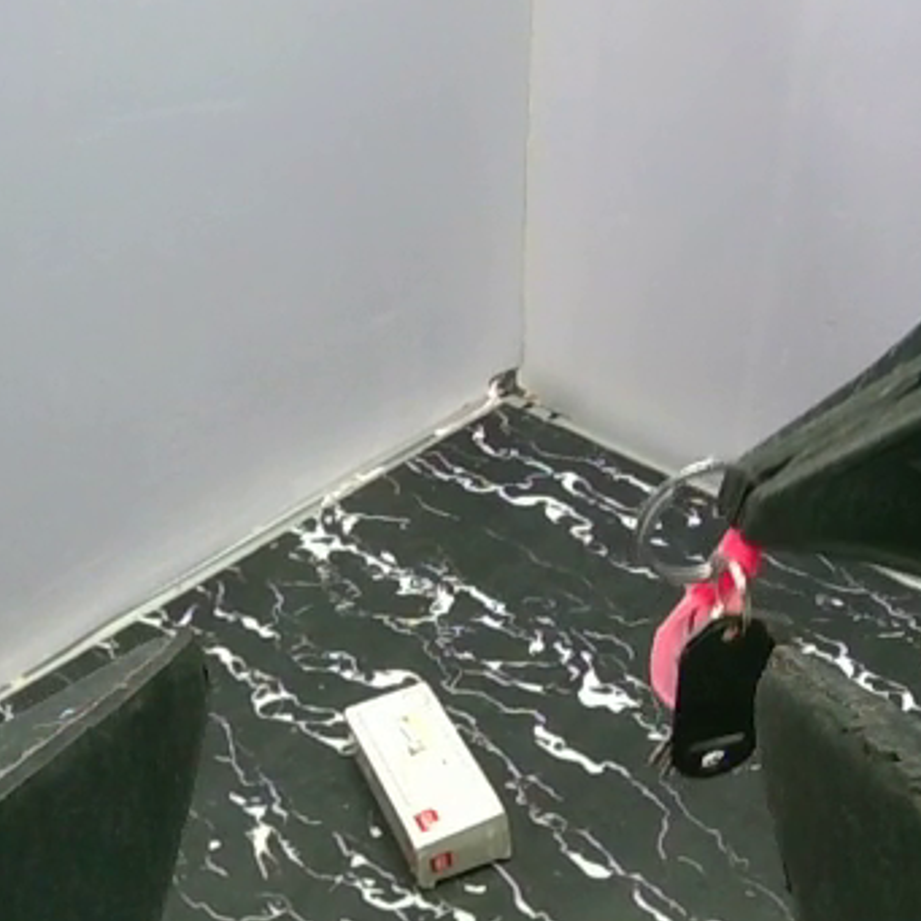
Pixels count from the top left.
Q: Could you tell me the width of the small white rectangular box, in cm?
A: 6
